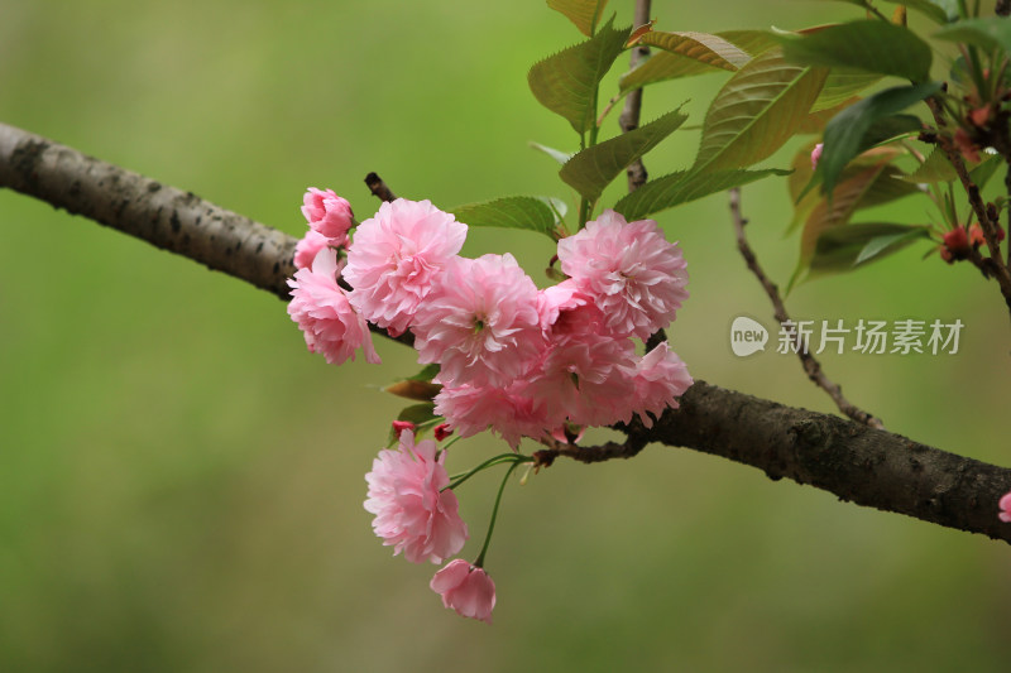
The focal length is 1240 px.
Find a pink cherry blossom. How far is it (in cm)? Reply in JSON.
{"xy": [399, 260], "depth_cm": 41.8}
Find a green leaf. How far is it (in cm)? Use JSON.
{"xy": [685, 190], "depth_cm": 44.1}
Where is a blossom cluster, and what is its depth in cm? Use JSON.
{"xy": [485, 347], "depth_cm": 40.7}
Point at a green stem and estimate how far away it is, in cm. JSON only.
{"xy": [494, 514], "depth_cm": 49.6}
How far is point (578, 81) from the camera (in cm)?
45.8
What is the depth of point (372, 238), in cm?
42.4
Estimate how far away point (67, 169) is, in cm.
64.5
